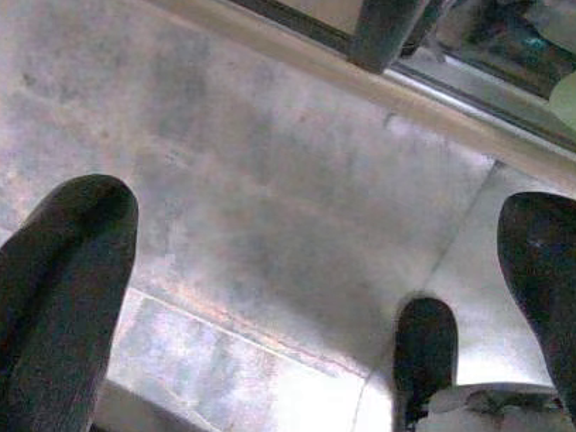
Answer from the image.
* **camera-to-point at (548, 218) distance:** 9 cm.
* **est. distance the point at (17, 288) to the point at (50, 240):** 1 cm.
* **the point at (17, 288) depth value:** 7 cm.
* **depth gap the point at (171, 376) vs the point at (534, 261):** 57 cm.
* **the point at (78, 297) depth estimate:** 8 cm.
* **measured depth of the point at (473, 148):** 61 cm.
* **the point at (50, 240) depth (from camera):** 7 cm.
